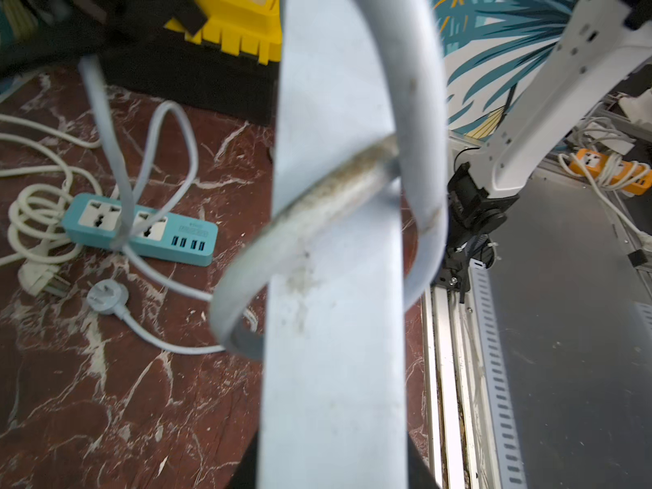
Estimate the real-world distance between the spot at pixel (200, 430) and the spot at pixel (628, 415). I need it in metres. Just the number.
0.631
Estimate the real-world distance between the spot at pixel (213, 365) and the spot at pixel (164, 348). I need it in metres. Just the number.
0.060
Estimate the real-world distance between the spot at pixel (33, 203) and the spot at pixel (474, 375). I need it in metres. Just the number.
0.602
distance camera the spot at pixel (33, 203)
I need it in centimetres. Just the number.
31.5
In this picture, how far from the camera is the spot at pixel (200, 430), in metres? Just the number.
0.299
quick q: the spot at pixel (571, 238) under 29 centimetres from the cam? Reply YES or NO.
NO.
